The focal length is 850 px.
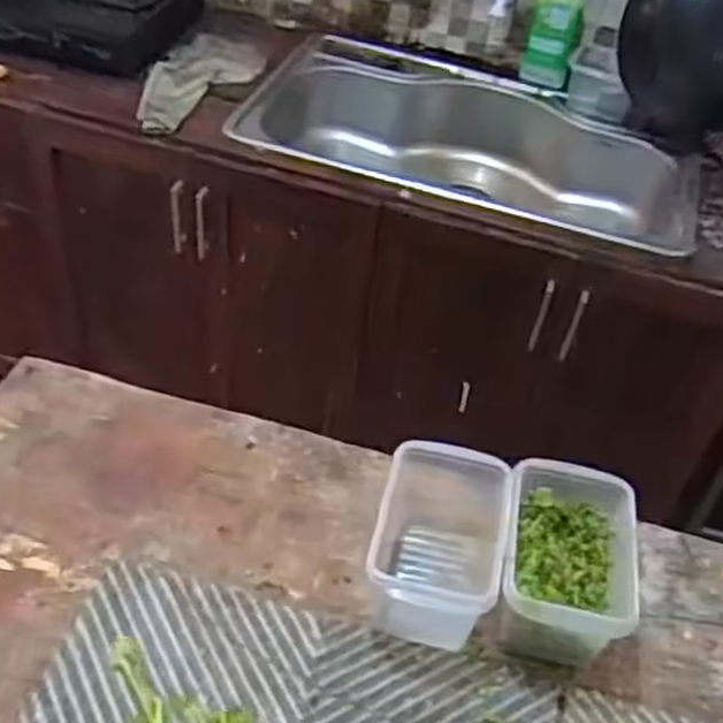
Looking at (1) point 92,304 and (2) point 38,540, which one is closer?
(2) point 38,540

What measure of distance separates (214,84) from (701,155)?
3.024 ft

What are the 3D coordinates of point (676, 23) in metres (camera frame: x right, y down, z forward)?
(0.552, -0.592, 1.491)

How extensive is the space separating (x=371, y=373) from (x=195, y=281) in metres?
0.376

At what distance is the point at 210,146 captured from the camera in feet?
4.933

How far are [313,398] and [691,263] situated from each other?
74.2 centimetres

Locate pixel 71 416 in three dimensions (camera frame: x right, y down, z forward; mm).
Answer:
(-291, 55, 863)

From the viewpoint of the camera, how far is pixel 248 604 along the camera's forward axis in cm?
71.8

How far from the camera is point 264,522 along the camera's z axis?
0.797 m

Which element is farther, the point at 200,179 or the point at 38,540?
the point at 200,179

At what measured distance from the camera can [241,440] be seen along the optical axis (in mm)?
864

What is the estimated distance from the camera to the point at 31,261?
1765 millimetres

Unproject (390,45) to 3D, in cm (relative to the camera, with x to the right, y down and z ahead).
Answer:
(6.3, -67.4, 182.6)

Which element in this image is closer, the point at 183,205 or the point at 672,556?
the point at 672,556

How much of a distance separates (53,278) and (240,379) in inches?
17.72

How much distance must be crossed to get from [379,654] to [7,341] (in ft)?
4.669

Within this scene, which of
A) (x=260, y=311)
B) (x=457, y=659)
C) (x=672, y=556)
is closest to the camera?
(x=457, y=659)

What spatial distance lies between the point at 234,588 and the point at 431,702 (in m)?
0.190

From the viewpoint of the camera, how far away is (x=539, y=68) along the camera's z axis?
5.582 feet

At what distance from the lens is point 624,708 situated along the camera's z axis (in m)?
0.679

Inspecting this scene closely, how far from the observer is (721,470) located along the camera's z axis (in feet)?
5.282

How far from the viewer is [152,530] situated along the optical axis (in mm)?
774

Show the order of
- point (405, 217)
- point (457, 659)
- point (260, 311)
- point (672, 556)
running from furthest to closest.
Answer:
point (260, 311)
point (405, 217)
point (672, 556)
point (457, 659)
